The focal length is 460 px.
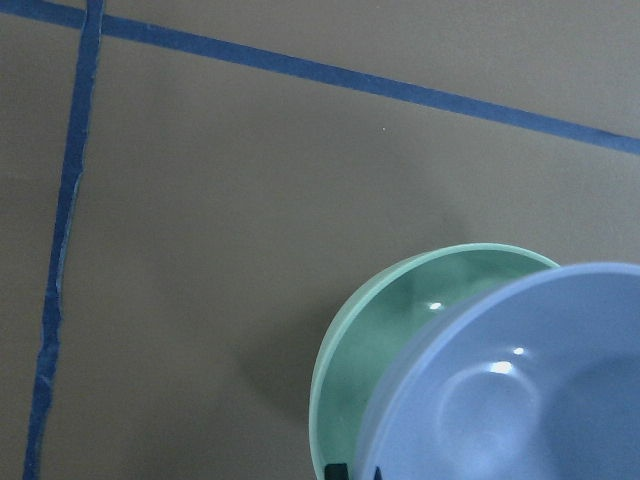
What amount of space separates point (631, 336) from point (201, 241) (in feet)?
0.656

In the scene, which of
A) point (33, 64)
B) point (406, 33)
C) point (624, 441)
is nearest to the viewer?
point (624, 441)

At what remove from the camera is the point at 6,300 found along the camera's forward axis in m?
0.227

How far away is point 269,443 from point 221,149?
16.2 centimetres

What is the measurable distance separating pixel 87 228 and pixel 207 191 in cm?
6.1

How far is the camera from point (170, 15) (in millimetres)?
231

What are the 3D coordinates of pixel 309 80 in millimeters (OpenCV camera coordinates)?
(-6, -86, 246)

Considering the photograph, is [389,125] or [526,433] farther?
[389,125]

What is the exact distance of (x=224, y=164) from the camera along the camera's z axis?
241 mm

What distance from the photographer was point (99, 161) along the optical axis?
0.754 ft

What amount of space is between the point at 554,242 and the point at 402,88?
13.0 cm

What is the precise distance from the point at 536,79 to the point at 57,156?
0.264 meters

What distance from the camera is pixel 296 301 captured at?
253 mm

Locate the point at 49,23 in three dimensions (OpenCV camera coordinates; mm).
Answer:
(-129, -105, 221)

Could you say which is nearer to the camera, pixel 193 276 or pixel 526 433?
pixel 526 433

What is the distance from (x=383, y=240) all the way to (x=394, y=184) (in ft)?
0.104

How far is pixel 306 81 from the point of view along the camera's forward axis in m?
0.246

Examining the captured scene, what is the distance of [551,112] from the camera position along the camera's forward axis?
0.274m

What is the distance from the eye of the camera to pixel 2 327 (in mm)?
228

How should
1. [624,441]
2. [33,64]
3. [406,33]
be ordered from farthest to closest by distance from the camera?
[406,33], [33,64], [624,441]

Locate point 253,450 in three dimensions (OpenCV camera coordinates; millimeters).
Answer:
(-36, 114, 255)

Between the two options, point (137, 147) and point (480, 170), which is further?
point (480, 170)

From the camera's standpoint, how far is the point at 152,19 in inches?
9.03
